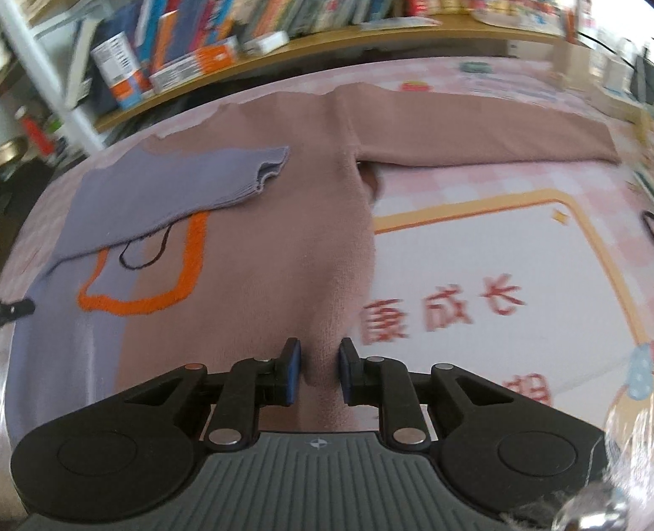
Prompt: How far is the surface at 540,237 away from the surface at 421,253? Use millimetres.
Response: 91

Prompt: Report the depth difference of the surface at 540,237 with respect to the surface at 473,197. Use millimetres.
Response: -31

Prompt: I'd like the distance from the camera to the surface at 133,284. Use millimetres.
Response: 224

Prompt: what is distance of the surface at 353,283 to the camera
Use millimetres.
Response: 171

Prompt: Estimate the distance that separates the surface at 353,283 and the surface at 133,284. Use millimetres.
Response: 181

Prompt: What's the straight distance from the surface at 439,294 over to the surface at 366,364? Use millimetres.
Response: 97

